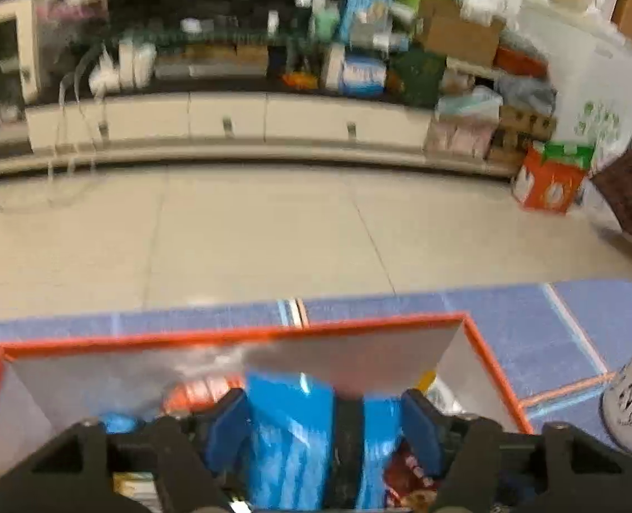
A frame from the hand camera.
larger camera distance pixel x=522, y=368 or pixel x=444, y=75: pixel x=444, y=75
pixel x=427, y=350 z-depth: 251mm
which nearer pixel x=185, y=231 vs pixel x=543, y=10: pixel x=185, y=231
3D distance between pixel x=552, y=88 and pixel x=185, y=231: 1406mm
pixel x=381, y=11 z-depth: 1188mm
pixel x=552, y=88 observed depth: 1325mm
